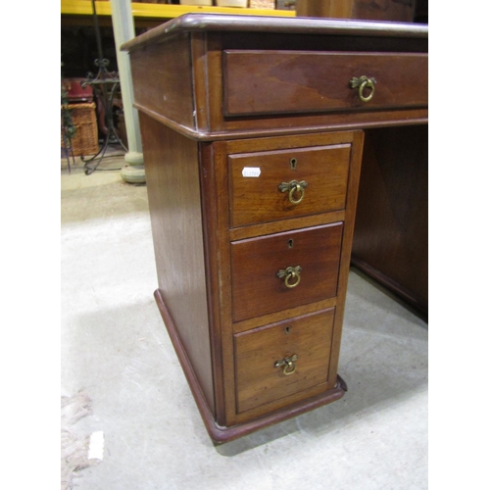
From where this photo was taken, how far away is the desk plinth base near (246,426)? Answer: About 4.4 ft from the camera.
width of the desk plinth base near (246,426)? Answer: Close to 1.1 ft.
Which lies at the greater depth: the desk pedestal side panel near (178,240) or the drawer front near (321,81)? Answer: The desk pedestal side panel is farther.
